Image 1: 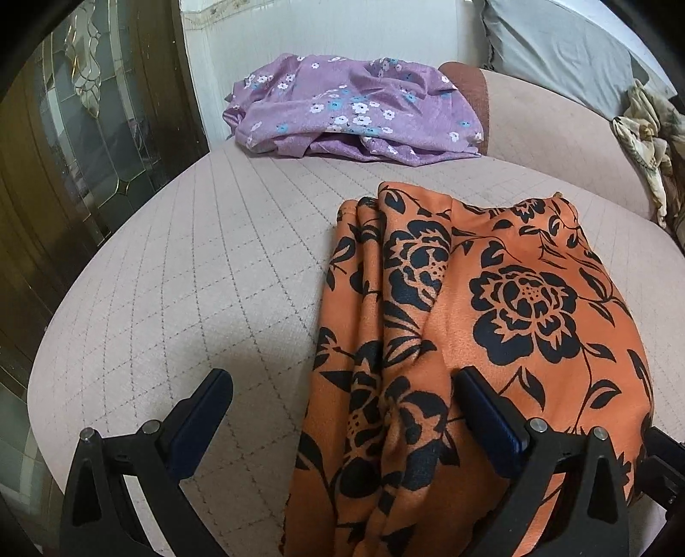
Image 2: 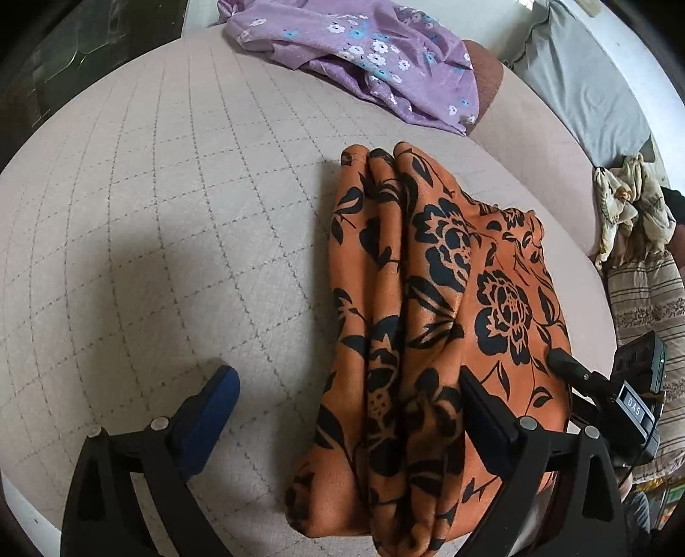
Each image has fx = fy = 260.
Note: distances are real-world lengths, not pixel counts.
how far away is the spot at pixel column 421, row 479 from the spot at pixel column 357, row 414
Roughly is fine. Taking depth into account, the spot at pixel column 357, row 414 and the spot at pixel column 421, row 479 are 40 mm apart.
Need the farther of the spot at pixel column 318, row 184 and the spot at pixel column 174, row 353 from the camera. Between the spot at pixel column 318, row 184 and the spot at pixel column 174, row 353, the greater distance from the camera belongs to the spot at pixel column 318, row 184.
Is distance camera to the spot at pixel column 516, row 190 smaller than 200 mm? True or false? False
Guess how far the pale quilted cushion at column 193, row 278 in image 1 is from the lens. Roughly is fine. The camera sees the pale quilted cushion at column 193, row 278 in image 1 at a depth of 210 mm.
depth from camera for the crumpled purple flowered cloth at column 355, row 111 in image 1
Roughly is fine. The camera is separated from the crumpled purple flowered cloth at column 355, row 111 in image 1 by 333 mm.
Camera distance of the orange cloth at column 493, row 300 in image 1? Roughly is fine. The estimated depth of the orange cloth at column 493, row 300 in image 1 from the camera is 117 mm.
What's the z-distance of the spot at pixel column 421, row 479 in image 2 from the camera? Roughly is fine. Judging by eye, the spot at pixel column 421, row 479 in image 2 is 79 mm from the camera.
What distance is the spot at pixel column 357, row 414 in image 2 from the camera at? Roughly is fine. The spot at pixel column 357, row 414 in image 2 lies at roughly 105 mm from the camera.
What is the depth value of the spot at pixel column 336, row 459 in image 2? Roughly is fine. Measured from the camera, the spot at pixel column 336, row 459 in image 2 is 93 mm away.
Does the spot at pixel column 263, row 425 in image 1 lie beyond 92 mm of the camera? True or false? True
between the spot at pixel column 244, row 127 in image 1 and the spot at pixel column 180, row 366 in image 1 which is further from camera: From the camera's viewpoint, the farther of the spot at pixel column 244, row 127 in image 1 and the spot at pixel column 180, row 366 in image 1 is the spot at pixel column 244, row 127 in image 1.
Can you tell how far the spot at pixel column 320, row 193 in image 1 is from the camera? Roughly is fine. From the lens, the spot at pixel column 320, row 193 in image 1 is about 296 mm away.
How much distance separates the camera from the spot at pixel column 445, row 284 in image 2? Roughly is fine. The distance from the camera to the spot at pixel column 445, row 284 in image 2 is 118 mm.
